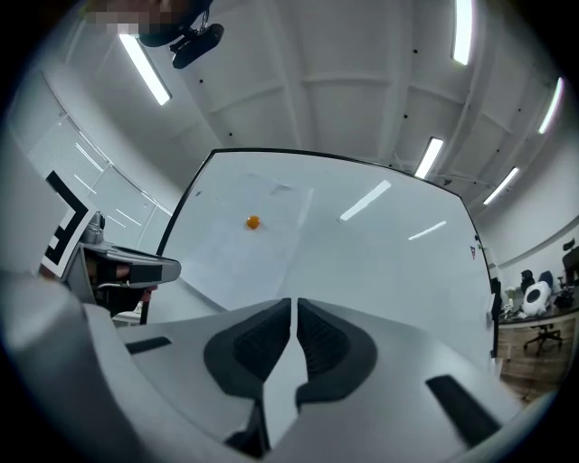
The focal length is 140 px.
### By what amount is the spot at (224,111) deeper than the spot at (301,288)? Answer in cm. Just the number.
164.8

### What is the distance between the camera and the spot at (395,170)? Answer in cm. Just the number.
44.4

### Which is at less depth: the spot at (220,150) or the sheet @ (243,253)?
sheet @ (243,253)

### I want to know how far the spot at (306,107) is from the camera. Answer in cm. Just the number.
189.7

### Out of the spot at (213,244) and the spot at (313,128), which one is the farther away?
spot at (313,128)

